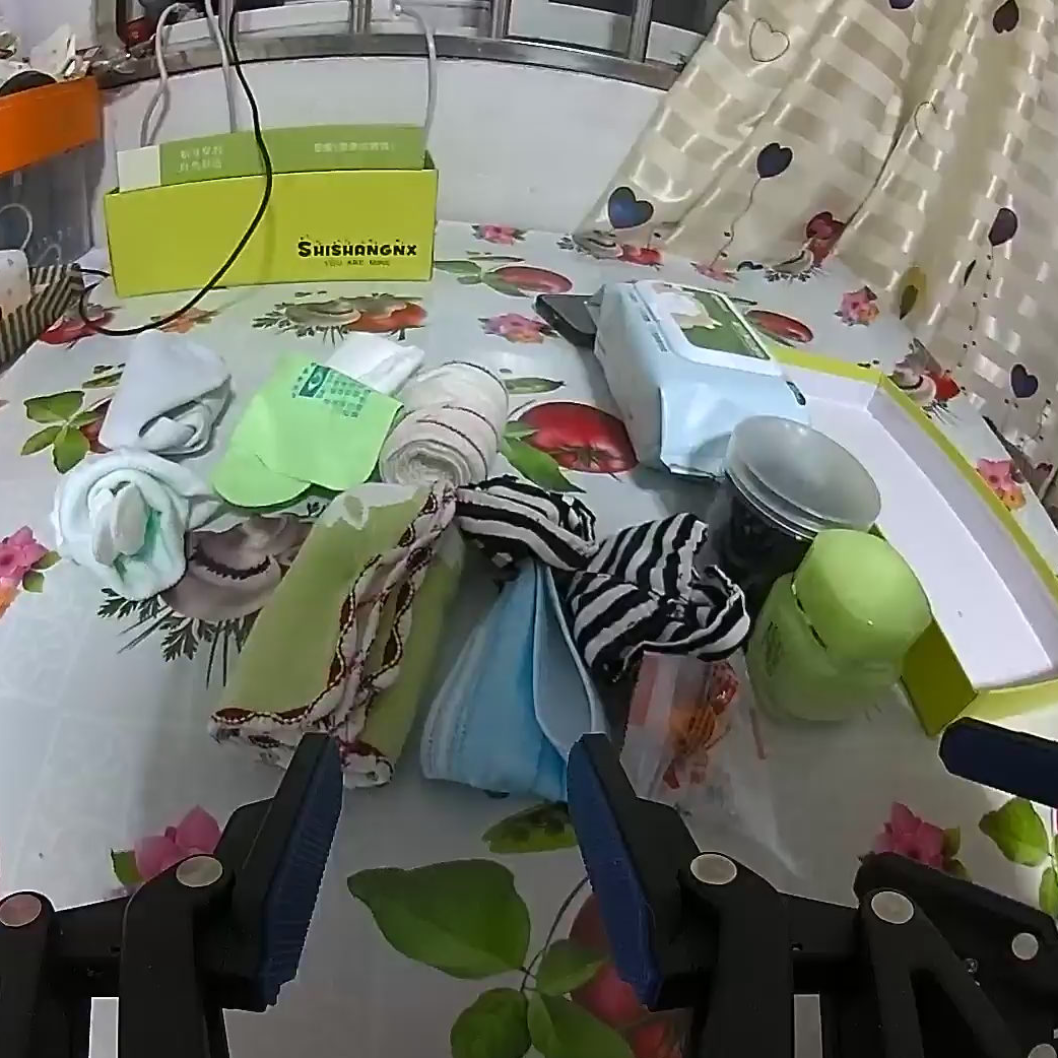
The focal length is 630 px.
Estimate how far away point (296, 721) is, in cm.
14.6
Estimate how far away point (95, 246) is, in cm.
52.6
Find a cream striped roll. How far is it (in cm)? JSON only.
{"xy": [444, 424], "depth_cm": 22.5}
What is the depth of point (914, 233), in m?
0.455
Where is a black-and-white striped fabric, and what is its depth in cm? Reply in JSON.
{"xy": [616, 582], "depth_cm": 19.1}
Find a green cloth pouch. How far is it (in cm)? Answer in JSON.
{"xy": [302, 435], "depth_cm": 24.2}
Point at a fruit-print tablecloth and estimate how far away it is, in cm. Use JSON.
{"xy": [48, 704], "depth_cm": 17.6}
